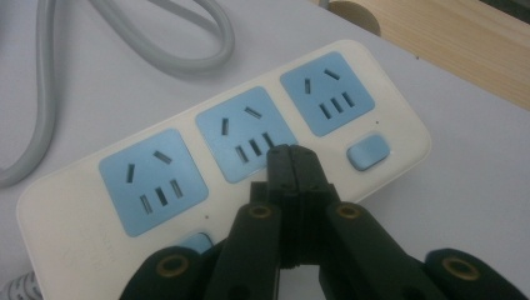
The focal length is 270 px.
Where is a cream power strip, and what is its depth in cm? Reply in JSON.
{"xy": [388, 106], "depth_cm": 12.4}
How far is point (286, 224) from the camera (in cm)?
7.8
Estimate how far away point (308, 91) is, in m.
0.124
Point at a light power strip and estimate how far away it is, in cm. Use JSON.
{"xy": [225, 150], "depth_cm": 11.3}
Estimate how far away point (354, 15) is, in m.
0.203
